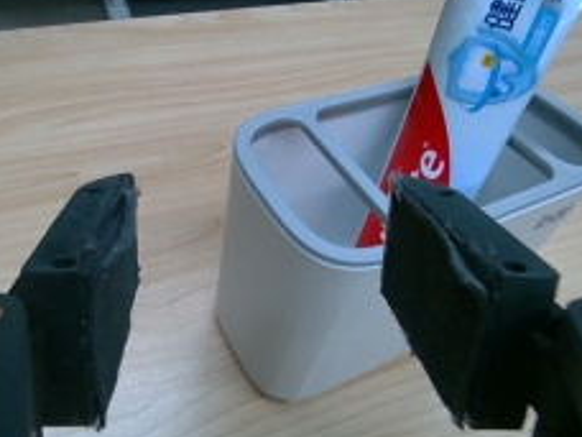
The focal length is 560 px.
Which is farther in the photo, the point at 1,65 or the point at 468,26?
the point at 1,65

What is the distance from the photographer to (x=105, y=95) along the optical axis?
38.0 cm

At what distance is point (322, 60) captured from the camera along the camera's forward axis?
46.0 cm

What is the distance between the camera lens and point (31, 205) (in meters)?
0.303

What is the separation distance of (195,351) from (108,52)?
0.858ft

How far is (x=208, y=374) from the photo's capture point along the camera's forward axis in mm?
262

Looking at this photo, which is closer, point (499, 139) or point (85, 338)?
point (85, 338)

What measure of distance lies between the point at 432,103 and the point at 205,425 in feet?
0.549

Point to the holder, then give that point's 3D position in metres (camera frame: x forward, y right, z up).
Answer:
(307,264), at (0.180, 0.005, -0.014)

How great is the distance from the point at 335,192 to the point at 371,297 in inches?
2.46

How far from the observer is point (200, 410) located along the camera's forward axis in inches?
9.86

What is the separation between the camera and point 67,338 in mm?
70

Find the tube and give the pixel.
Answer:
(486, 44)

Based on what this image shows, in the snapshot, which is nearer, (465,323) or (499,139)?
(465,323)

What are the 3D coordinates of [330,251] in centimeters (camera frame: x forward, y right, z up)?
(17.6, 1.1, -1.0)

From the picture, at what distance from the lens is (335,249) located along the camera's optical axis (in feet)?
0.581

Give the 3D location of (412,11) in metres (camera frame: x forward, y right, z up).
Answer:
(0.545, 0.115, 0.200)

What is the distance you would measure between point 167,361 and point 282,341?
7.1cm

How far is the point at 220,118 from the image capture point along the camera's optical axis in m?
0.386
